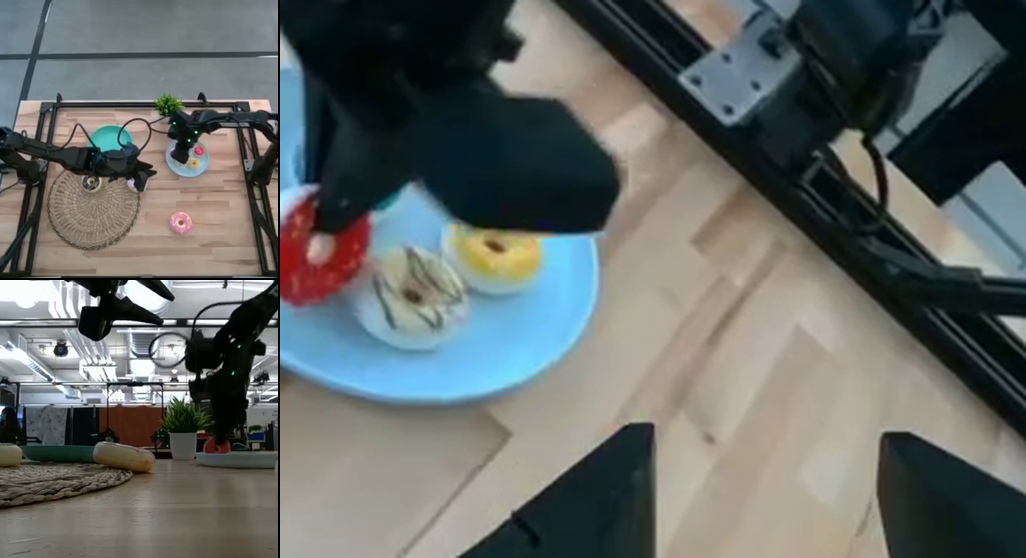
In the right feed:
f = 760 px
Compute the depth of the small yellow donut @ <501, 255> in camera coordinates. roughly 36.9 centimetres
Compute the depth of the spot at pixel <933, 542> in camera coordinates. roughly 8.5 centimetres
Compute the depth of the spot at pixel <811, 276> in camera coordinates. roughly 52.0 centimetres
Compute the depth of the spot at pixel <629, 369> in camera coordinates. roughly 39.3 centimetres
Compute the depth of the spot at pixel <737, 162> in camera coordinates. roughly 54.2 centimetres
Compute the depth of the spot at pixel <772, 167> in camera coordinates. roughly 53.5 centimetres
